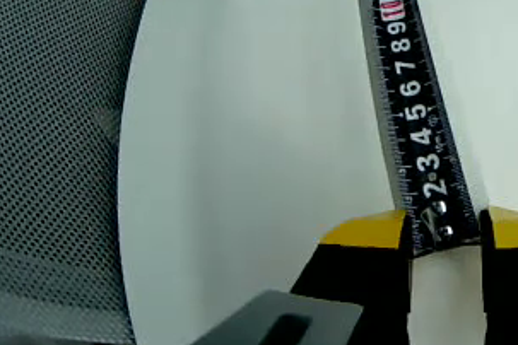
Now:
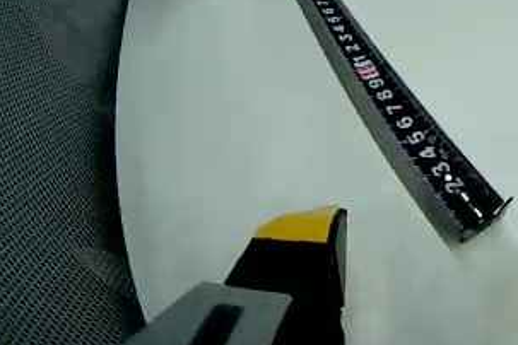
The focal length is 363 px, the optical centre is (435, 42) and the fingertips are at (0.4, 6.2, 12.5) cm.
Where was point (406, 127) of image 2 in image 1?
[409, 95]
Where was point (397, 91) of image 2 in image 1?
[416, 44]
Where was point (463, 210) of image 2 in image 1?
[431, 224]
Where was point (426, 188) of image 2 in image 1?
[400, 182]
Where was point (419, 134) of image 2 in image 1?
[421, 108]
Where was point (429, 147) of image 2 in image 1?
[426, 130]
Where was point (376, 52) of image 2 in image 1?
out of view
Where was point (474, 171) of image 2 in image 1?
[462, 182]
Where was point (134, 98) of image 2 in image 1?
[165, 0]
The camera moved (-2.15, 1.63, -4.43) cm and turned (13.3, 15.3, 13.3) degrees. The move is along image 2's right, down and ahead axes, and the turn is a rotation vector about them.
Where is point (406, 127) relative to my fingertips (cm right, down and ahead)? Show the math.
Same point in image 1: (409, 95)
Lens distortion: small
With the camera's turn undone = (409, 95) rotated by (-13.3, -15.3, -13.3) degrees = (328, 209)
Disparity in y = 209 - 127 = 82 px
Pixels from centre = 209 - 42 = 167 px
Depth = (focal length × move down - pixels from centre × move ahead) / disparity = (363 × 1.63 - 167 × (-4.43)) / 82 = (591.69 - (-739.81)) / 82 = 1331.5 / 82 = 16.2 cm
Right of the camera = (x - centre x) × depth / focal length = (406 - 435) × 16.2 / 363 = -1.3 cm
Down from the camera = (y - centre y) × depth / focal length = (127 - 42) × 16.2 / 363 = 3.8 cm
From the fingertips = (right, down, depth) - fingertips = (-1.3, 3.8, 16.2) - (0.4, 6.2, 12.5) = (-1.7, -2.4, 3.7) cm
Between the fingers? no
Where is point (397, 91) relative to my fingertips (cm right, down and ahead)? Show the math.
Same point in image 1: (416, 44)
Lens distortion: small
With the camera's turn undone = (416, 44) rotated by (-13.3, -15.3, -13.3) degrees = (325, 149)
Disparity in x = 325 - 397 = -72 px
Pixels from centre = 325 - 435 = -110 px
Depth = (focal length × move right - pixels from centre × move ahead) / disparity = (363 × (-2.15) - (-110) × (-4.43)) / (-72) = (-780.45 - 487.3) / (-72) = -1267.75 / (-72) = 17.6 cm
Right of the camera = (x - centre x) × depth / focal length = (397 - 435) × 17.6 / 363 = -1.8 cm
Down from the camera = (y - centre y) × depth / focal length = (91 - 42) × 17.6 / 363 = 2.4 cm
From the fingertips = (right, down, depth) - fingertips = (-1.8, 2.4, 17.6) - (0.4, 6.2, 12.5) = (-2.2, -3.8, 5.1) cm
Between the fingers? no
